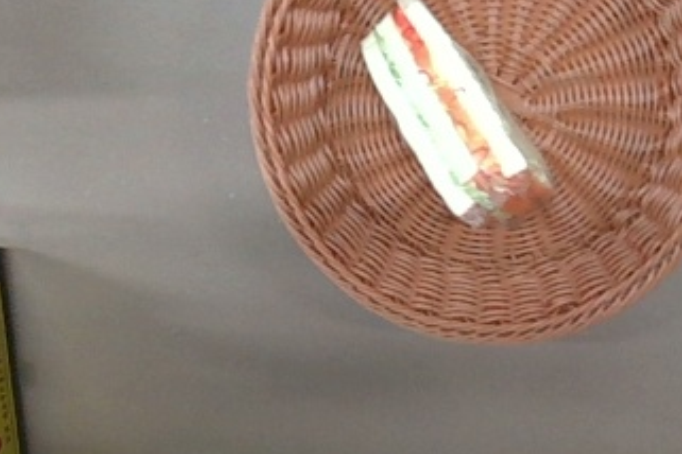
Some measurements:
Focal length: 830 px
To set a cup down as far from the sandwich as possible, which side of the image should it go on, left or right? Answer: left
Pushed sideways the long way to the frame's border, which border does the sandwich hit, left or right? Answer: left
